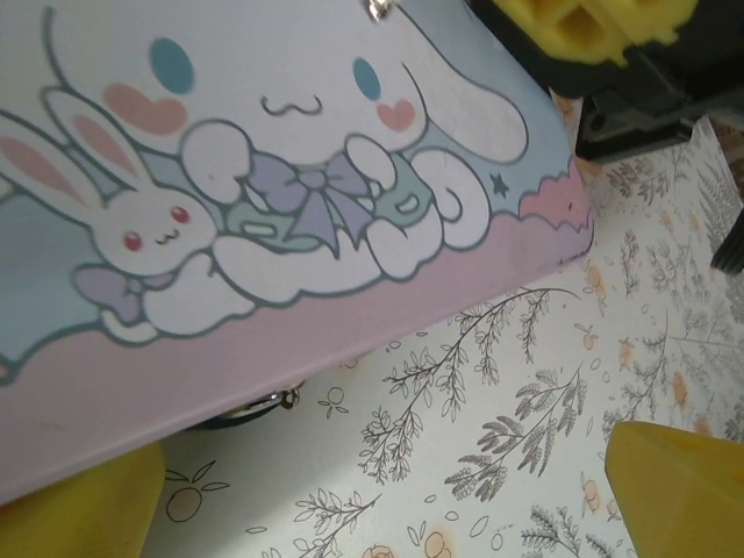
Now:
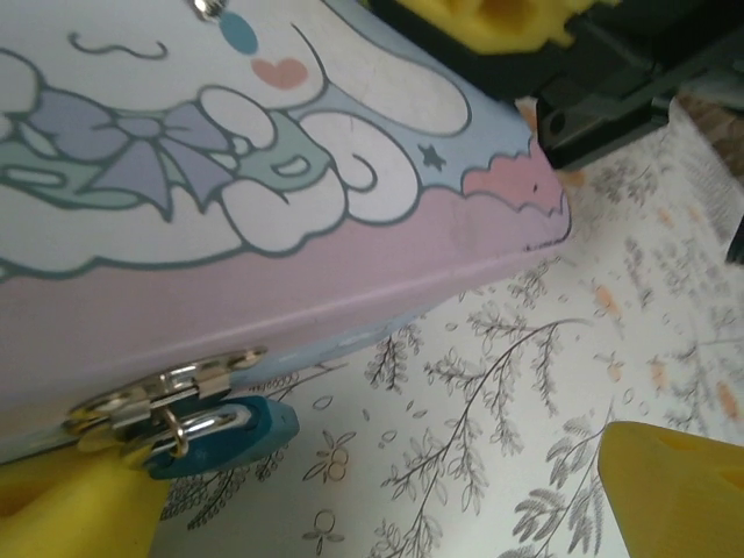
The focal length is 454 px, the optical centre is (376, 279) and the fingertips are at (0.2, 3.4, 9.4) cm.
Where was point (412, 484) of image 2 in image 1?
[406, 385]
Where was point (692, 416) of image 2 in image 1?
[646, 394]
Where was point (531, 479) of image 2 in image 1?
[500, 407]
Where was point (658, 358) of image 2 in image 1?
[629, 340]
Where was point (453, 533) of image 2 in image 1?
[431, 430]
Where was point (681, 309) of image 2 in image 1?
[660, 304]
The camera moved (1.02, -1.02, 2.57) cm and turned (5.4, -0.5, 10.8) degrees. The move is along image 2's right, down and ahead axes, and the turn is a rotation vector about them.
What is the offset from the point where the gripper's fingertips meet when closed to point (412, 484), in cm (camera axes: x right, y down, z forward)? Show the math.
Same point in image 1: (406, 385)
Lens distortion: small
Corrected for the turn = (406, 385) rotated by (-5.4, 0.5, -10.8) degrees = (435, 423)
Shift in y = 423 − 484 = -61 px
Pixels from centre = 423 − 279 = 144 px
Depth = (focal length × move down − pixels from centre × move ahead) ÷ shift = (454 × (-1.02) − 144 × 2.57) ÷ (-61) = (-463.08 − 370.08) ÷ (-61) = -833.16 ÷ (-61) = 13.7 cm
Right of the camera = (x − centre x) × depth ÷ focal length = (412 − 376) × 13.7 ÷ 454 = 1.1 cm
Down from the camera = (y − centre y) × depth ÷ focal length = (484 − 279) × 13.7 ÷ 454 = 6.2 cm
Offset = (right, down, depth) − fingertips = (1.1, 6.2, 13.7) − (0.2, 3.4, 9.4) = (0.9, 2.8, 4.3) cm
If I closed now, would that point be between the fingertips? no
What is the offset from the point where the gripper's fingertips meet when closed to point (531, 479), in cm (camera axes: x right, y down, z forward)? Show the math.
Same point in image 1: (500, 407)
Lens distortion: small
Corrected for the turn = (500, 407) rotated by (-5.4, 0.5, -10.8) degrees = (535, 428)
Shift in y = 428 − 479 = -51 px
Pixels from centre = 428 − 279 = 149 px
Depth = (focal length × move down − pixels from centre × move ahead) ÷ shift = (454 × (-1.02) − 149 × 2.57) ÷ (-51) = (-463.08 − 382.93) ÷ (-51) = -846.01 ÷ (-51) = 16.6 cm
Right of the camera ≈ 5.8 cm
Down from the camera ≈ 7.4 cm
Offset = (right, down, depth) − fingertips = (5.8, 7.4, 16.6) − (0.2, 3.4, 9.4) = (5.6, 4.0, 7.2) cm
If I closed now, would that point be between the fingertips? no
